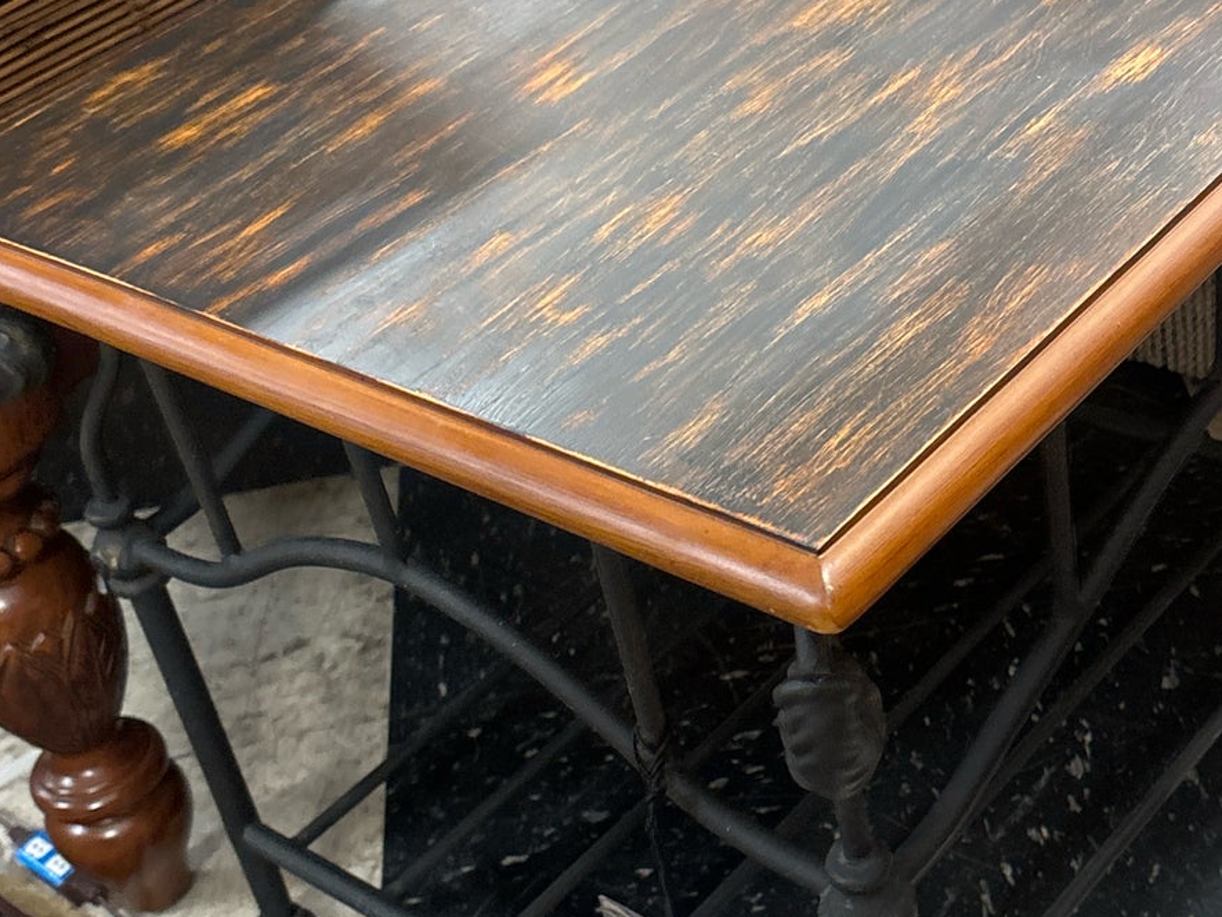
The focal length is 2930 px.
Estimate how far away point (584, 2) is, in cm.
157.0
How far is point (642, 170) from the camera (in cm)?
143.0
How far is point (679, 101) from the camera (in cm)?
147.4
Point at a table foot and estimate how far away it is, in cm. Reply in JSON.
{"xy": [122, 815], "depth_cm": 189.2}
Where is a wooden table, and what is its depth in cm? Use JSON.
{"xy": [795, 215], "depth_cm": 137.8}
